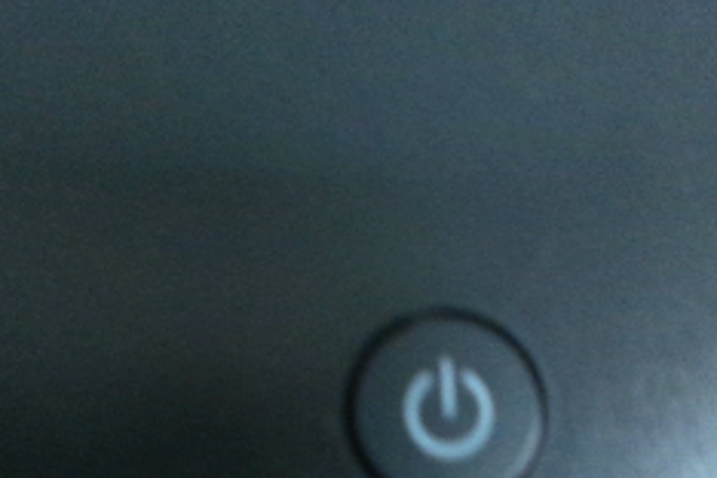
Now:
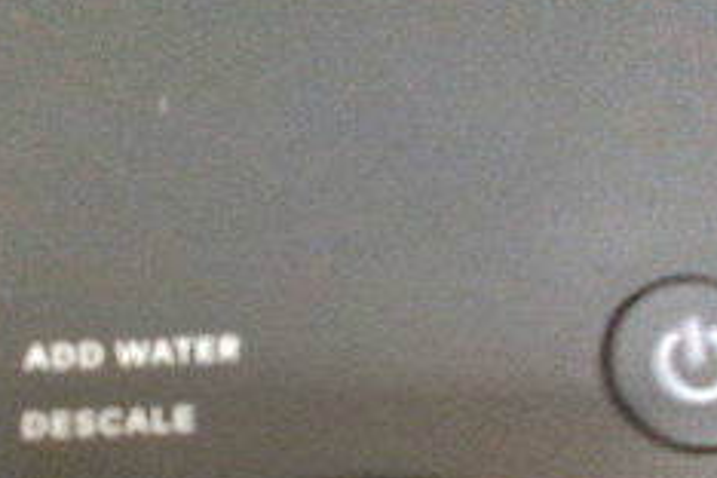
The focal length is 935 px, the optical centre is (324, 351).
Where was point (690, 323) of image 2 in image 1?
[443, 368]
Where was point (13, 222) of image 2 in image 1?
out of view
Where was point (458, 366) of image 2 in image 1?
[172, 405]
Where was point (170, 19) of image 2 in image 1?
out of view
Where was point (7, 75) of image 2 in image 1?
out of view
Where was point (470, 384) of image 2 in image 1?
[185, 428]
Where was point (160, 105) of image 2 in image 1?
out of view
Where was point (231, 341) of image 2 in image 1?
out of view
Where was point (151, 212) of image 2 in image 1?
out of view
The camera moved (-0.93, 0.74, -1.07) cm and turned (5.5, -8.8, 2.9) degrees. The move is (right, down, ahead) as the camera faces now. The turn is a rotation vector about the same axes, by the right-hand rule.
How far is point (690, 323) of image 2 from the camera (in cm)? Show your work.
Match in image 1: (443, 368)
Lens distortion: small
With the camera's turn undone = (443, 368) rotated by (-5.5, 8.8, -2.9) degrees = (597, 450)
Shift in y = 450 - 323 = 127 px
Pixels from centre = 450 - 351 = 99 px
Depth = (focal length * move down - pixels from centre * move ahead) / shift = (935 * 0.74 - 99 * (-1.07)) / 127 = (691.9 - (-105.93)) / 127 = 797.83 / 127 = 6.3 cm
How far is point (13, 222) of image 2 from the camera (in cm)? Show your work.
Match in image 1: out of view, so can't triangulate
Depth: about 6.7 cm
